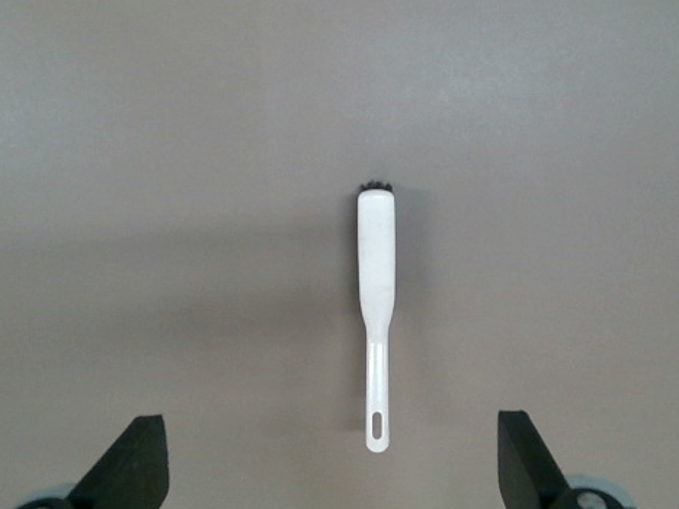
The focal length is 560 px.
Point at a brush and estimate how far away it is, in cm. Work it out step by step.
Position in the image: (375, 258)
Edge pixels: (375, 188), (381, 451)
Span in the image = √((381 − 375)² + (451 − 188)²) = 263 px
Real span ≈ 27.7 cm
Distance from the camera = focal length × real span ÷ span in the image = 560 × 27.7 ÷ 263 = 59.0 cm
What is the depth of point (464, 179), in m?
0.630
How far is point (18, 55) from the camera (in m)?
0.619
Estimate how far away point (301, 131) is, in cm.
62.6
